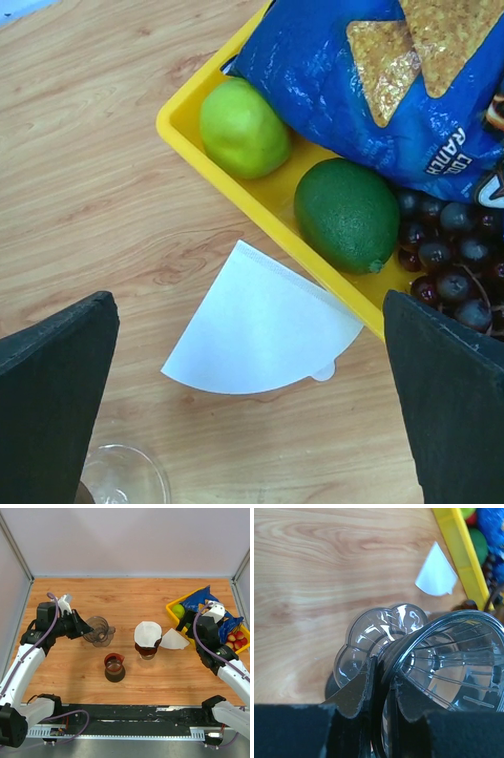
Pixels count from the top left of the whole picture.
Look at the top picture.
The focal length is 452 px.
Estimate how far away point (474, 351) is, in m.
0.091
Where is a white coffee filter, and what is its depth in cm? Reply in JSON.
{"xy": [263, 331], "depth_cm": 33.4}
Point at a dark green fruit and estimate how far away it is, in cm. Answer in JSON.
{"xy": [347, 212], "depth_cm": 27.3}
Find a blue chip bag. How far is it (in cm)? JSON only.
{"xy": [492, 115], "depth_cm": 23.6}
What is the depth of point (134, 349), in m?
0.357
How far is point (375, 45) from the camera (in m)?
0.247
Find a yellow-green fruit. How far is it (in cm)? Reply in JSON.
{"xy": [243, 129], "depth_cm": 30.7}
